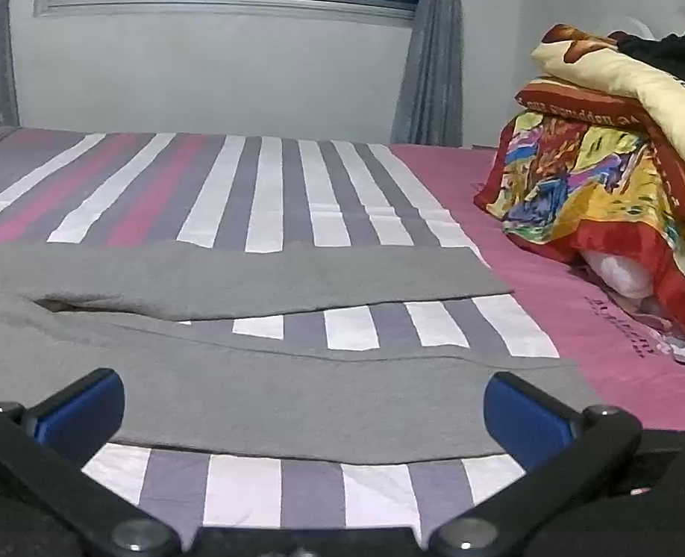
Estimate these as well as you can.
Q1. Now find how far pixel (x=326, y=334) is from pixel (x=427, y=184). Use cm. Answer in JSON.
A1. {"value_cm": 68.8}

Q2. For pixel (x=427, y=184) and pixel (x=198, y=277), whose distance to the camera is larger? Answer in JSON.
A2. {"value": "pixel (x=427, y=184)"}

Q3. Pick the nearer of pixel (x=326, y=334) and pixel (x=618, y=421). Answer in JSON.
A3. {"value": "pixel (x=618, y=421)"}

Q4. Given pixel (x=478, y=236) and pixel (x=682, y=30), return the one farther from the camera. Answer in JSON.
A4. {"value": "pixel (x=682, y=30)"}

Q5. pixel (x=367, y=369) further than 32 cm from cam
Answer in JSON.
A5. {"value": true}

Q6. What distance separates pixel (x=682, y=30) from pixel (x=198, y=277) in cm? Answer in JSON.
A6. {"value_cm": 132.5}

